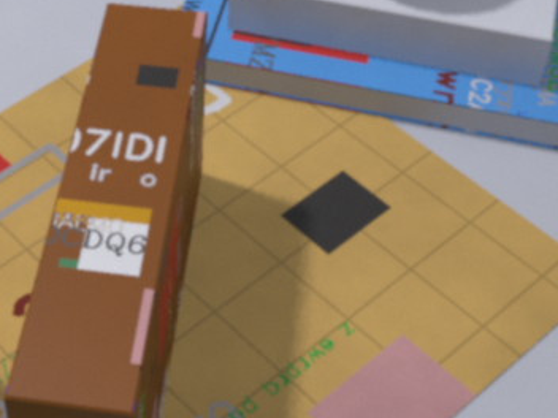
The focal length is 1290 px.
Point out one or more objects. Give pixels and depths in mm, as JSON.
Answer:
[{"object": "box", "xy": [111, 284], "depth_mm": 395}]

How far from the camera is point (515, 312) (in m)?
0.514

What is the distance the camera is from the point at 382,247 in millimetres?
529

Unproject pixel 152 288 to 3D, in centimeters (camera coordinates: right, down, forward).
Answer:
(-3.9, 2.5, 39.5)

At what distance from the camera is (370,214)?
54.0 centimetres

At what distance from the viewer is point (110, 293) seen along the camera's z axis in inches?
15.45

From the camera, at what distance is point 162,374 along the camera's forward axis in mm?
454

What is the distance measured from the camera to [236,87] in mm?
581

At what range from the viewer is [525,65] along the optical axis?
1.847 ft

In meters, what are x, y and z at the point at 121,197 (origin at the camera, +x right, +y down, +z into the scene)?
(-0.051, -0.004, 0.417)

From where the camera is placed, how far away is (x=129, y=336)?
1.257 feet
